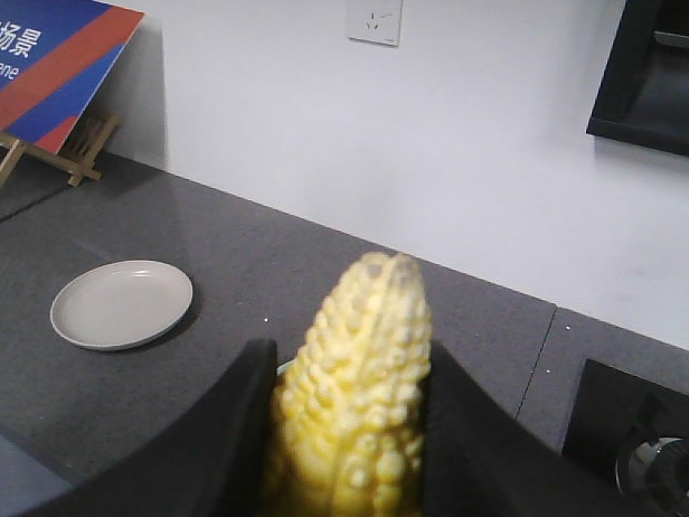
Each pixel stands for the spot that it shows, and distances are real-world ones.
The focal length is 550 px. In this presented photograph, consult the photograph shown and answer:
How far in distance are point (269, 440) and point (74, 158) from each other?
3.967 feet

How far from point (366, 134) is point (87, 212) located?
22.31 inches

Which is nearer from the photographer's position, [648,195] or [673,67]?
[673,67]

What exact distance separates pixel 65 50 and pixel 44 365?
23.69 inches

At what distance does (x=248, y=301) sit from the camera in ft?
2.909

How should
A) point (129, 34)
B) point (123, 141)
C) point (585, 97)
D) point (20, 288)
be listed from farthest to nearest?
point (123, 141) > point (129, 34) > point (20, 288) > point (585, 97)

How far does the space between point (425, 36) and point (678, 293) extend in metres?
0.525

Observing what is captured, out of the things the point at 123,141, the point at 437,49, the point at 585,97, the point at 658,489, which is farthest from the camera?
the point at 123,141

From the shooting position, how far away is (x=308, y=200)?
1.074 m

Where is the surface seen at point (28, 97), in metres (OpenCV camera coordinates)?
(-0.576, -0.294, 1.013)

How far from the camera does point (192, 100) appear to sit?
1095mm

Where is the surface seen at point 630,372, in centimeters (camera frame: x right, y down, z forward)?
(40.8, 16.2, 79.9)

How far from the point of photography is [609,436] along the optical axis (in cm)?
70.1

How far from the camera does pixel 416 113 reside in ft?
2.869

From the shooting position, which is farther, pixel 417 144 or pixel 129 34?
pixel 129 34

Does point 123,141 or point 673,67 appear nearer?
point 673,67

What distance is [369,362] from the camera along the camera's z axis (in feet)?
0.298

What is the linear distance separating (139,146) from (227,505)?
4.232ft

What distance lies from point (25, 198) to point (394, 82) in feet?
2.512

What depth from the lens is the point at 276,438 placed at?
0.260ft

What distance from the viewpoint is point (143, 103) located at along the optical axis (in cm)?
116.7

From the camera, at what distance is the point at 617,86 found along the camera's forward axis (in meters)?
0.653

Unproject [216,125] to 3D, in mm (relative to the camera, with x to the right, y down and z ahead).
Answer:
(-254, -264, 1098)
